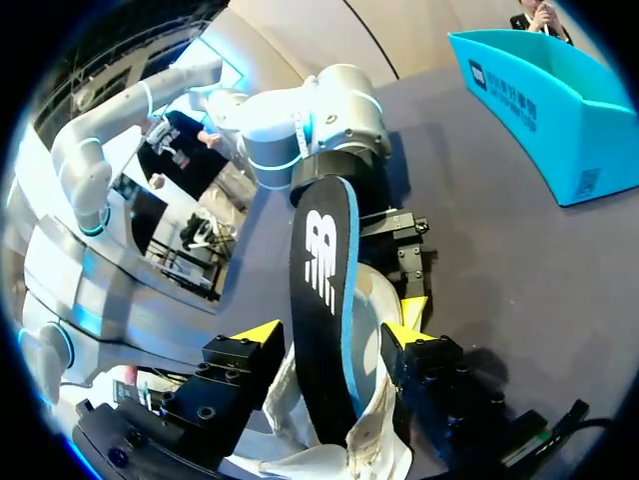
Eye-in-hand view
### How far away from the viewer does point (299,194) sit? Roughly is fine.
0.16 m.

### Of point (241,79) and point (495,239), which sits deeper in the scene?
Point (241,79).

### Let me know the depth of point (232,243). Roughly is fine.
2.29 m.

### Depth estimate for point (155,196), please. Roughly is fine.
1.80 m.

### Tell me the distance from the viewpoint to point (416,143). Roughly is fine.
0.31 m.

### Checking: how far is point (445,235) from my camera right now? Roughly is fine.
0.22 m.

